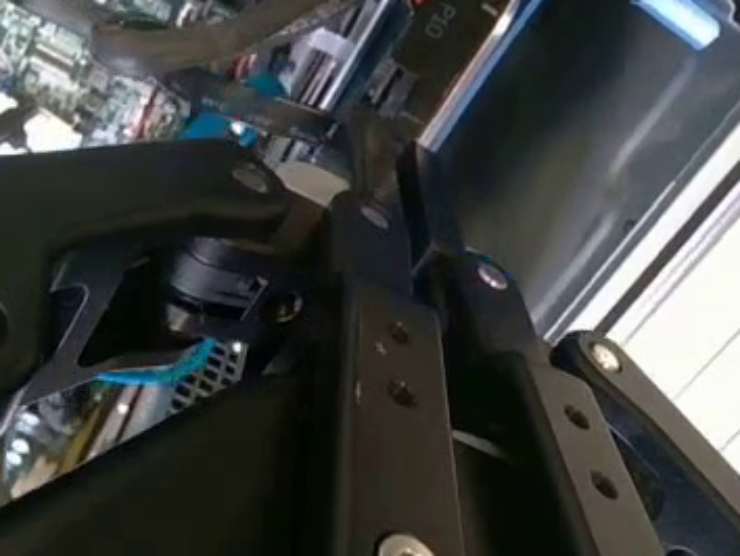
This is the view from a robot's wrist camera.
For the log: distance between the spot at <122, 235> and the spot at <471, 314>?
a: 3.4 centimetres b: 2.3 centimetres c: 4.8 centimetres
c
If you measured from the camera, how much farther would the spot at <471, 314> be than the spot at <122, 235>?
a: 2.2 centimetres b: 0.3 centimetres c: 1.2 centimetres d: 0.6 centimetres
a
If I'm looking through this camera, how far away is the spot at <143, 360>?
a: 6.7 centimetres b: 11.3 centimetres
b
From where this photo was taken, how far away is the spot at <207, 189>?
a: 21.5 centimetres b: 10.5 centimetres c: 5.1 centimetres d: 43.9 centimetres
b
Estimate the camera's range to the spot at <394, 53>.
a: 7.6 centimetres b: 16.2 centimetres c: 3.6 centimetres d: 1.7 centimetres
b
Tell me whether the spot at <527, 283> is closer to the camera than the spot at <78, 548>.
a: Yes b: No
b
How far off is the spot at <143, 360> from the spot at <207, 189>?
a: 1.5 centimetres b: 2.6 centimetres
b
